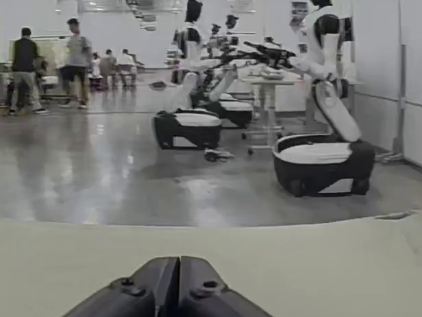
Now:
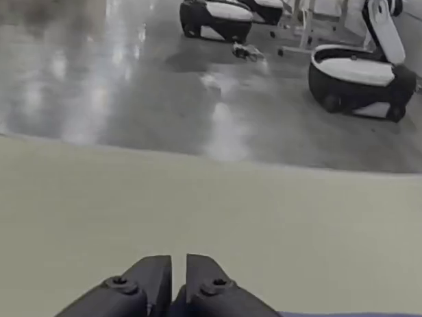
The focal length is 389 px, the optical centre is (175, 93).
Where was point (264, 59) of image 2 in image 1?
[234, 159]
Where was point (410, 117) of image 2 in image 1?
[376, 188]
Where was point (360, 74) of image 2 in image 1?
[319, 155]
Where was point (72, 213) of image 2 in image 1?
[41, 264]
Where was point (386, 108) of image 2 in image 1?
[349, 183]
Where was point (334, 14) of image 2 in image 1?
[301, 109]
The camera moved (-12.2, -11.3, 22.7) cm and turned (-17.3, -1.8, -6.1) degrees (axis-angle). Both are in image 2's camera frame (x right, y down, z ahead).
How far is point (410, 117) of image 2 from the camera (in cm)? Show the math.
In image 1: (376, 188)
Lens distortion: too large to triangulate
Estimated depth ~ 246.2 cm
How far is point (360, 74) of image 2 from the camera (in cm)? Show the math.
In image 1: (319, 155)
Lens distortion: too large to triangulate
Estimated depth ~ 225.6 cm
